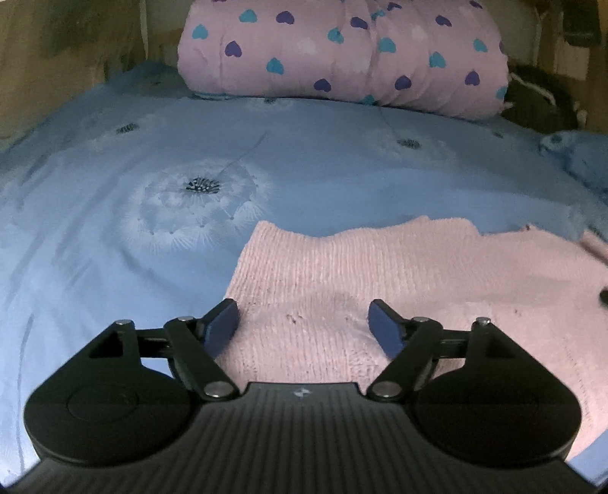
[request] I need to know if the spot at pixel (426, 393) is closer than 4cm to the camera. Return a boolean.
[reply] False
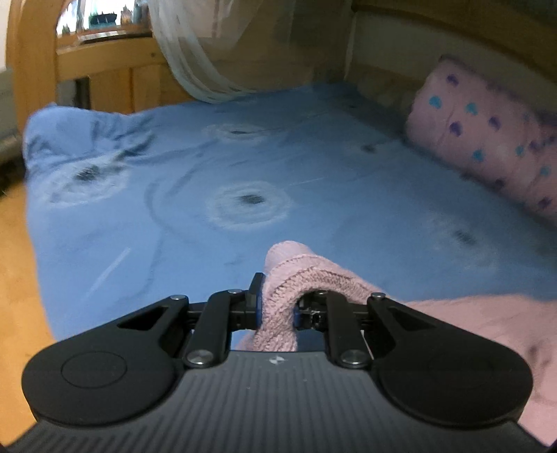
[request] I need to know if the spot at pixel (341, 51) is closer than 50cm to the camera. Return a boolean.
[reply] False
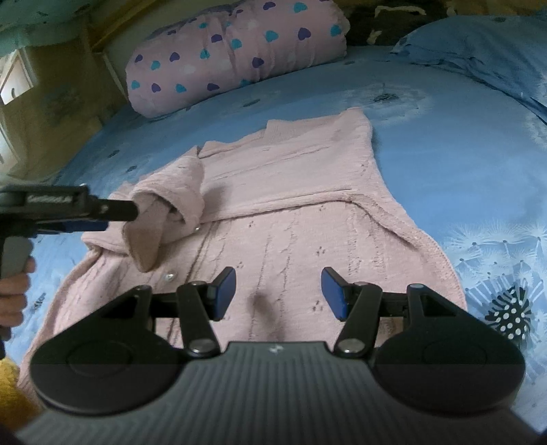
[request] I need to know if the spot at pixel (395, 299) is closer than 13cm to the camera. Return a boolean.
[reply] True
